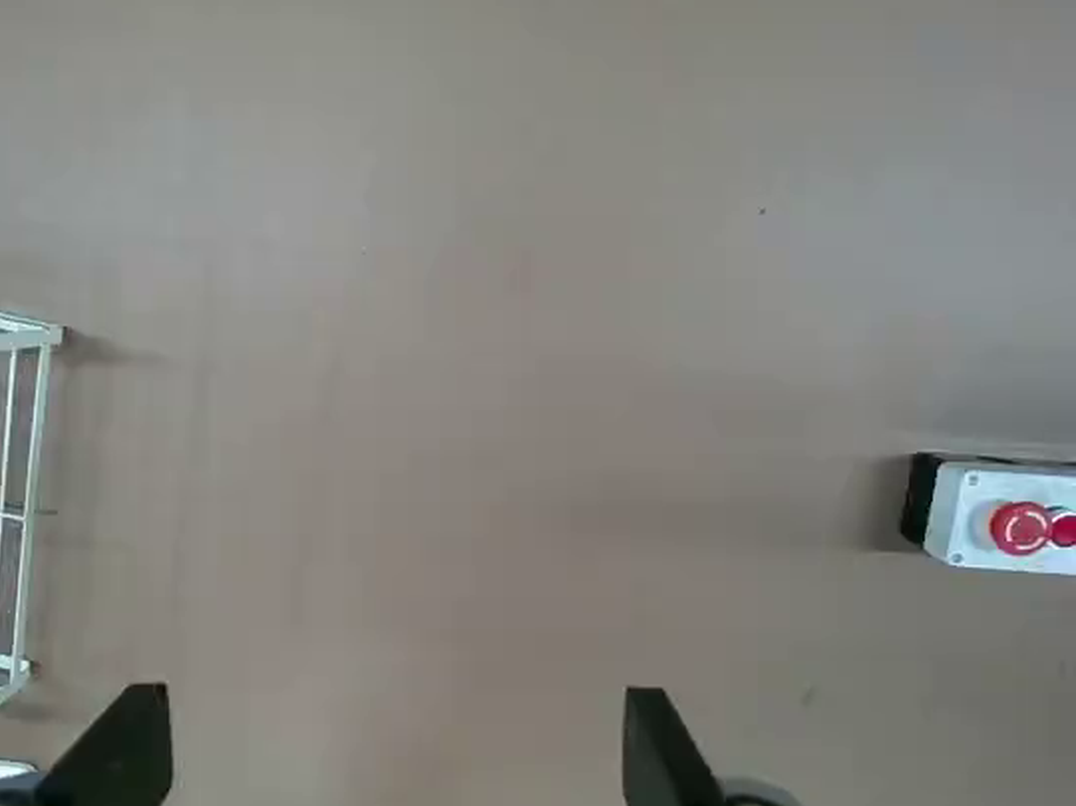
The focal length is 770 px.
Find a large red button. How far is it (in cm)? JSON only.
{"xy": [1021, 526], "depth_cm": 52.6}
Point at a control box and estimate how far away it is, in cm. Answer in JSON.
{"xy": [977, 512], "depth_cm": 54.2}
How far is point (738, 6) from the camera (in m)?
0.55
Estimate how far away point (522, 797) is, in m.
0.68
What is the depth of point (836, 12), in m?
0.54
